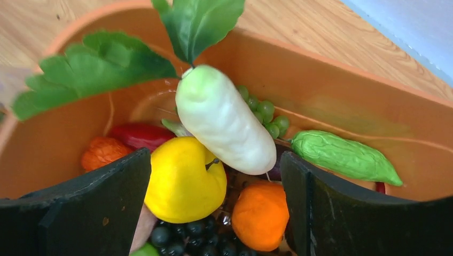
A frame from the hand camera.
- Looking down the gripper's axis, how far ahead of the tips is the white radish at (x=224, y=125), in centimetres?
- 2.8 centimetres more.
